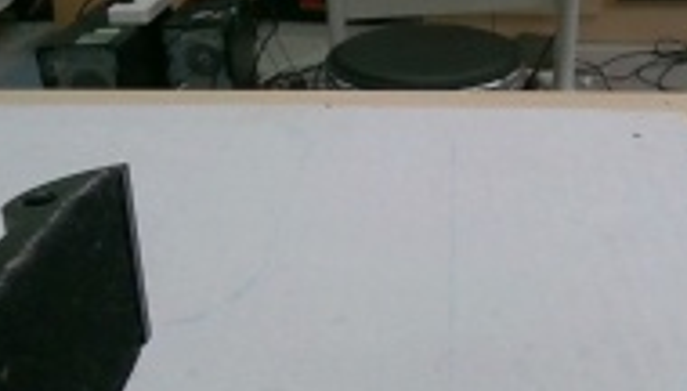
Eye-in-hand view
Point x=265, y=52 nearer to the lens than point x=374, y=211? (yes/no) Answer: No.
From the camera's point of view, is point x=9, y=66 or point x=515, y=371 farther away? Tell me briefly. Answer: point x=9, y=66
Check whether the distance from the camera to point x=74, y=153 exceeds 31 cm. (yes/no) Answer: Yes.
What distance is point x=623, y=56 from the camera at, in centimeters? No need to be exact. Tell me briefly. Answer: 260 cm from the camera.
If I drew a straight line from point x=9, y=66 to point x=74, y=153, how long would it be, in centimeters? No need to be exact. Answer in a sentence. Answer: I get 251 cm.
What's the depth to point x=56, y=161, in centimeters? No need to be exact. Tell me briefly. Answer: Maybe 40 cm.
